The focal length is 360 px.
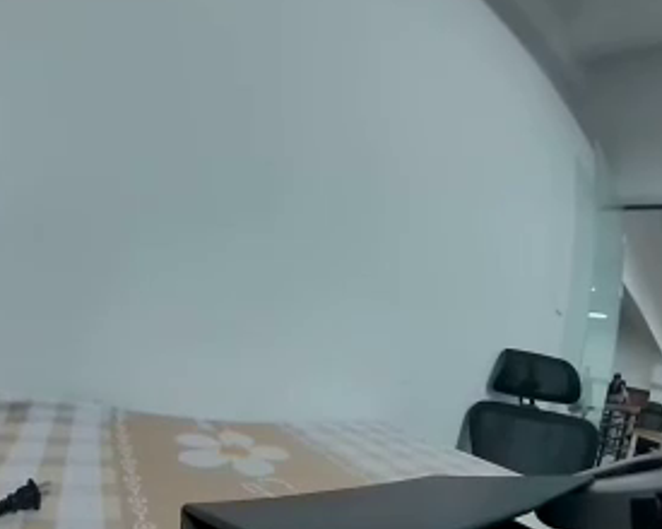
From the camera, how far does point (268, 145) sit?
75.3 centimetres

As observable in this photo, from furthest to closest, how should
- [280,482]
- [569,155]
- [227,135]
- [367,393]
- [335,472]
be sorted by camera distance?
1. [569,155]
2. [367,393]
3. [227,135]
4. [335,472]
5. [280,482]

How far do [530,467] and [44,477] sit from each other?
1.389m

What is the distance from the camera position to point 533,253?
56.74 inches

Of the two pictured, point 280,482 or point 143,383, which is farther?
point 143,383

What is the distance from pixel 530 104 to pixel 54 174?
1745 millimetres

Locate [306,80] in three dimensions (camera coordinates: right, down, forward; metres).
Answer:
(-0.045, -0.417, 0.829)

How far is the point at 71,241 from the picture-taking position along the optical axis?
1.684 ft

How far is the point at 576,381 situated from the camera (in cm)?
119.3

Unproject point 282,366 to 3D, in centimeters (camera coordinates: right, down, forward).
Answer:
(-9.8, 20.8, 72.2)

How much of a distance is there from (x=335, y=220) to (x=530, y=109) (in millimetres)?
1253

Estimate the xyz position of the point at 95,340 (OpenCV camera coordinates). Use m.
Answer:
(-0.387, 0.106, 0.514)

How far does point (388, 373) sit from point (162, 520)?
0.733m

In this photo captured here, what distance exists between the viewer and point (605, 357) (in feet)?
6.523

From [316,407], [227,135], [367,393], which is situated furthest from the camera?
[367,393]

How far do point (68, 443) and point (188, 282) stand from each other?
13.54 inches

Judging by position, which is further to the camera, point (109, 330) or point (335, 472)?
point (109, 330)

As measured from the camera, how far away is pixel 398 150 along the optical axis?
985mm

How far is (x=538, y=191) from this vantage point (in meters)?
1.505

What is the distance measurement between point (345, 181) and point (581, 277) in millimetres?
1598

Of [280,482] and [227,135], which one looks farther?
[227,135]

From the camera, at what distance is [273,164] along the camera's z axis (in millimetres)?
756

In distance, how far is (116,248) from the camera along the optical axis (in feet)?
1.824
